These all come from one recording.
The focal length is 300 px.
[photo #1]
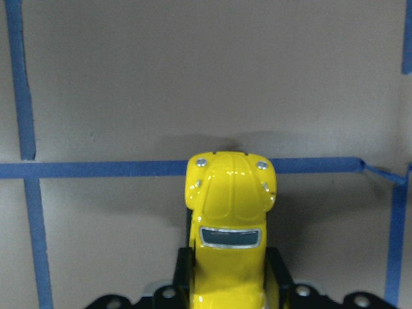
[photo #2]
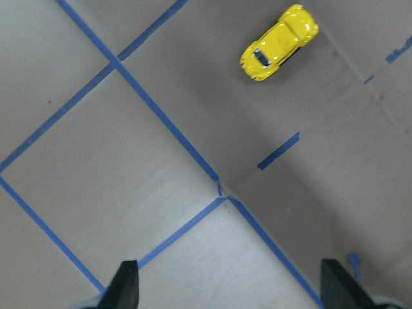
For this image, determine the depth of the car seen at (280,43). 37.8 centimeters.
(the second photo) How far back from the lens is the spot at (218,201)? 43.1 centimeters.
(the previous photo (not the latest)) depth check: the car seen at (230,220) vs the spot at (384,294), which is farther The spot at (384,294).
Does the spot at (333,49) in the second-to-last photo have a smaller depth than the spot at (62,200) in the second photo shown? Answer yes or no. Yes.
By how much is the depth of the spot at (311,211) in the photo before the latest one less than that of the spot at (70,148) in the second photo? 22.6 centimeters.
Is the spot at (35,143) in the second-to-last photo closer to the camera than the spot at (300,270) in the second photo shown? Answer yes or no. Yes.
